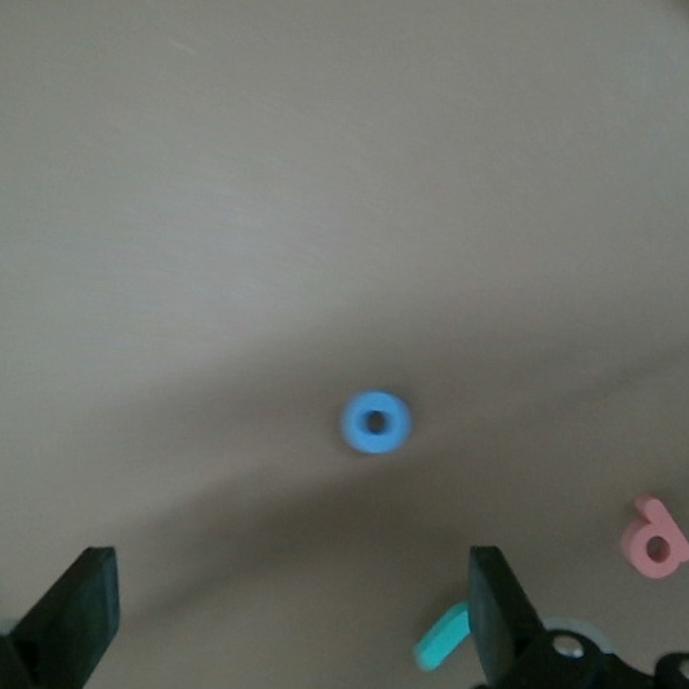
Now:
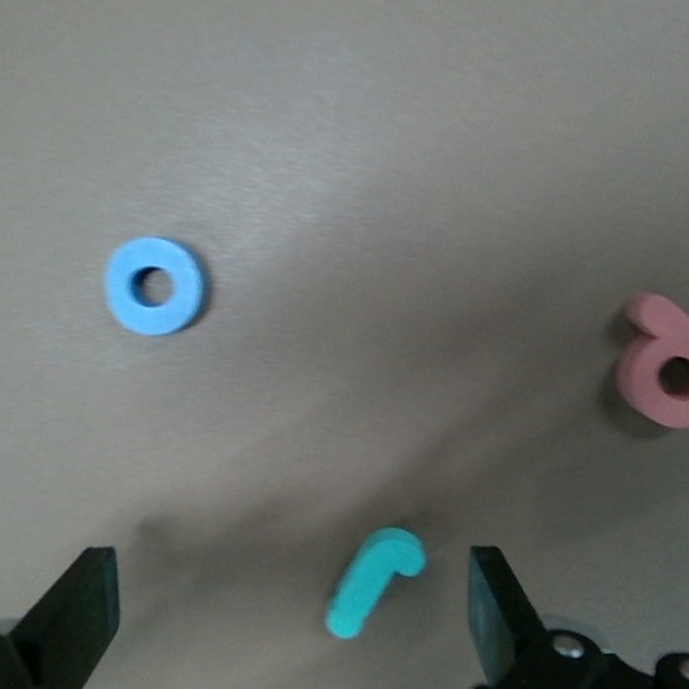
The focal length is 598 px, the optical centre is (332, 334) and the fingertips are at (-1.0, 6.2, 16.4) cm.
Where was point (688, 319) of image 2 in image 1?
[669, 516]
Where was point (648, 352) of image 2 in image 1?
[643, 530]
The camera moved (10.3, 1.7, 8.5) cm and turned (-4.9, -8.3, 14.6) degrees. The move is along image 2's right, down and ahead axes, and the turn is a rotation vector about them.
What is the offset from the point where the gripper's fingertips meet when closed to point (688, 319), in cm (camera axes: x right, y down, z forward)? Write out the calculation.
In image 1: (669, 516)
Lens distortion: small
With the camera's turn undone = (669, 516) rotated by (4.9, 8.3, -14.6) degrees = (819, 368)
Parallax in x = 819 − 688 = 131 px
Pixels from centre = 819 − 332 = 487 px
Depth = (focal length × move right − pixels from centre × move ahead) / parallax = (598 × 10.3 − 487 × 8.5) / 131 = (6159.4 − 4139.5) / 131 = 2019.9 / 131 = 15.4 cm
Right of the camera = (x − centre x) × depth / focal length = (688 − 332) × 15.4 / 598 = 9.2 cm
Down from the camera = (y − centre y) × depth / focal length = (319 − 334) × 15.4 / 598 = -0.4 cm
Offset = (right, down, depth) − fingertips = (9.2, -0.4, 15.4) − (-1.0, 6.2, 16.4) = (10.2, -6.6, -1.0) cm
Between the fingers? no
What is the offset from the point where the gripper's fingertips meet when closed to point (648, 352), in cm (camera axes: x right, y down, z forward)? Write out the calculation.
In image 1: (643, 530)
Lens distortion: small
With the camera's turn undone = (643, 530) rotated by (4.9, 8.3, -14.6) degrees = (792, 390)
Parallax in x = 792 − 648 = 144 px
Pixels from centre = 792 − 332 = 460 px
Depth = (focal length × move right − pixels from centre × move ahead) / parallax = (598 × 10.3 − 460 × 8.5) / 144 = (6159.4 − 3910) / 144 = 2249.4 / 144 = 15.6 cm
Right of the camera = (x − centre x) × depth / focal length = (648 − 332) × 15.6 / 598 = 8.2 cm
Down from the camera = (y − centre y) × depth / focal length = (352 − 334) × 15.6 / 598 = 0.5 cm
Offset = (right, down, depth) − fingertips = (8.2, 0.5, 15.6) − (-1.0, 6.2, 16.4) = (9.2, -5.7, -0.8) cm
Between the fingers? no
